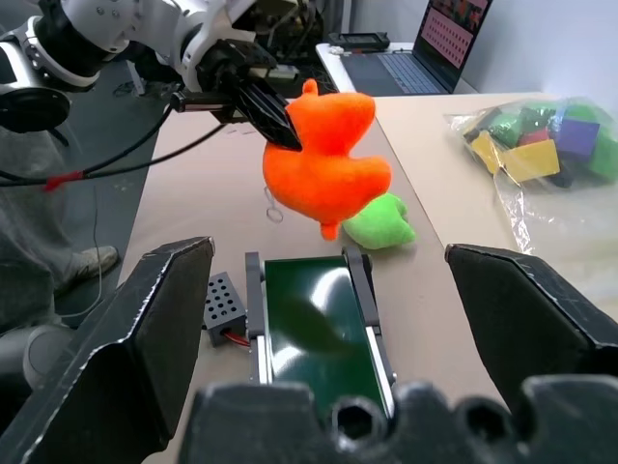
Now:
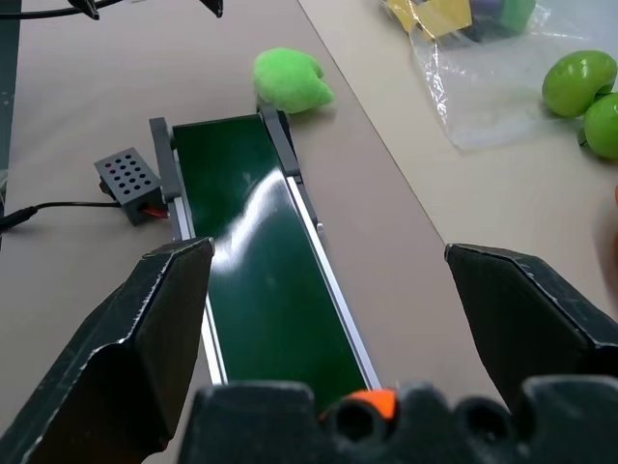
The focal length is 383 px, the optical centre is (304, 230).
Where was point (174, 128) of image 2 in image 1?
[266, 262]
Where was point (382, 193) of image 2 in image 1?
[461, 344]
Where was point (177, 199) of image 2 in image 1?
[260, 337]
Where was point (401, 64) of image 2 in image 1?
[484, 205]
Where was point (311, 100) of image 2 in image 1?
[393, 239]
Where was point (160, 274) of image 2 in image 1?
on the gripper
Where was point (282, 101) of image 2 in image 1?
[365, 239]
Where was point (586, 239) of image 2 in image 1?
out of view
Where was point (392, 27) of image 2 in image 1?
[477, 168]
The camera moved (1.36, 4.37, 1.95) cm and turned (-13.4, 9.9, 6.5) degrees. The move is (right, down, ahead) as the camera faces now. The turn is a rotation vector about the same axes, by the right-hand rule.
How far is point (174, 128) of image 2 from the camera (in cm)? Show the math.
In image 1: (266, 262)
Lens distortion: small
Corrected for the turn = (266, 262) rotated by (13.4, -9.9, -6.5) degrees = (196, 180)
Shift in y = 180 − 128 = 52 px
Pixels from centre = 180 − 230 = -50 px
Depth = (focal length × move down − pixels from centre × move ahead) ÷ shift = (383 × 4.37 − (-50) × 1.95) ÷ 52 = (1673.71 − (-97.5)) ÷ 52 = 1771.21 ÷ 52 = 34.1 cm
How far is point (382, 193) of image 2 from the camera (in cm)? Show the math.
In image 1: (461, 344)
Lens distortion: small
Corrected for the turn = (461, 344) rotated by (13.4, -9.9, -6.5) degrees = (390, 235)
Shift in y = 235 − 193 = 42 px
Pixels from centre = 235 − 230 = 5 px
Depth = (focal length × move down − pixels from centre × move ahead) ÷ shift = (383 × 4.37 − 5 × 1.95) ÷ 42 = (1673.71 − 9.75) ÷ 42 = 1663.96 ÷ 42 = 39.6 cm
